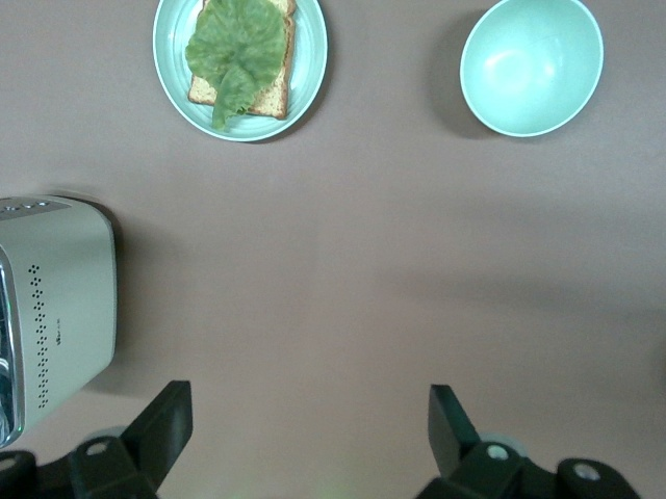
* **the bowl at pixel <533, 52> height off gripper centerline, wrist view (millimeters):** up: 255
* **the toaster at pixel <56, 239> height off gripper centerline, wrist view (millimeters):** up: 54
* **fingertip-to-bowl at pixel <533, 52> lateral offset (millimeters):** right: 222
* **the bowl at pixel <533, 52> depth (millimeters):** 430
* **jaw tips to the toaster at pixel <56, 239> forward along the tool axis (millimeters):** 276
* **side shift to align with the toaster at pixel <56, 239> (millimeters):** left: 294
